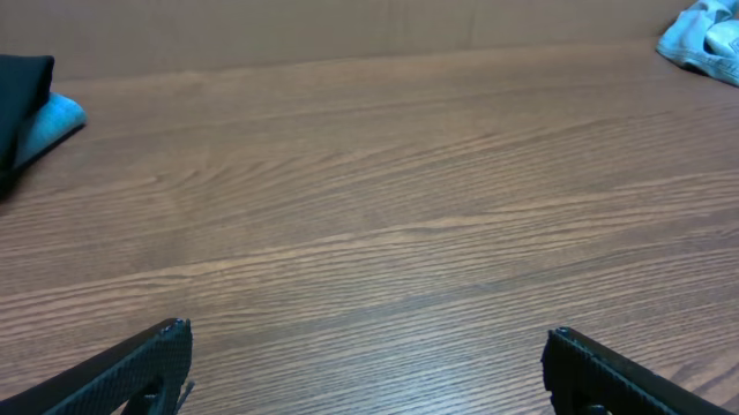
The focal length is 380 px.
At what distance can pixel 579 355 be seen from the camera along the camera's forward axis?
8.1 cm

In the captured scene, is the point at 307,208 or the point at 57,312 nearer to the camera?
the point at 57,312

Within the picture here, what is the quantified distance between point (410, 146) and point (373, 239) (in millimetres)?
143

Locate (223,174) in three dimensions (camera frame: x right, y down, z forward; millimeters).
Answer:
(-146, -33, 370)

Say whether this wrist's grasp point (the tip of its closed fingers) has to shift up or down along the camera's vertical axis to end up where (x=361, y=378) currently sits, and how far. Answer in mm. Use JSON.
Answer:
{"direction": "down", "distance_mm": 70}

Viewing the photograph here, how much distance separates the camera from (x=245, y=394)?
21.9 centimetres

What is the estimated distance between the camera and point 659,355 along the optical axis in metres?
0.244

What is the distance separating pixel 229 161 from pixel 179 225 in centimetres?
9.3

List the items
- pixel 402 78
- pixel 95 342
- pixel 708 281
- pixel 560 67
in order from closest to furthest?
pixel 95 342 < pixel 708 281 < pixel 402 78 < pixel 560 67

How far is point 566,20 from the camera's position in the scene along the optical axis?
65.2 cm

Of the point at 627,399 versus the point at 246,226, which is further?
the point at 246,226

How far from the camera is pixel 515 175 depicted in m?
0.382

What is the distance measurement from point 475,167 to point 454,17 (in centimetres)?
33.6

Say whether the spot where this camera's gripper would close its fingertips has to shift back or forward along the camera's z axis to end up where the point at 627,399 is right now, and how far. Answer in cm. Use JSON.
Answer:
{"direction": "back", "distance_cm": 2.9}

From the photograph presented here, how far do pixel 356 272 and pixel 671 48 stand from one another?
698mm

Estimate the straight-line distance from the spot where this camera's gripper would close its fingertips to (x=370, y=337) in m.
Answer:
0.162

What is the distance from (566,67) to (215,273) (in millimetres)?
596

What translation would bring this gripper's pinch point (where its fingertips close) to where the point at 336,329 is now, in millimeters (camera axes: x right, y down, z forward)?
(-22, 47, 157)

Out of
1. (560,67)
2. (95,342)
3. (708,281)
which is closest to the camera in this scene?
(95,342)

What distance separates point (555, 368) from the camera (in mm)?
90

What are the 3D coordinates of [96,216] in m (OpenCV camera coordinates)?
(-0.239, 0.007, 0.323)

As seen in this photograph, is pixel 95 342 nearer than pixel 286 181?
Yes

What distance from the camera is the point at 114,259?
289 mm

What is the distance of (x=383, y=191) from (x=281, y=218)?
0.098 meters

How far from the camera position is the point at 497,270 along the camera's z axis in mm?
292

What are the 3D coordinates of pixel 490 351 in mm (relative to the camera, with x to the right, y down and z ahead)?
(78, 93, 244)

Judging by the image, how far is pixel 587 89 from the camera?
0.534m
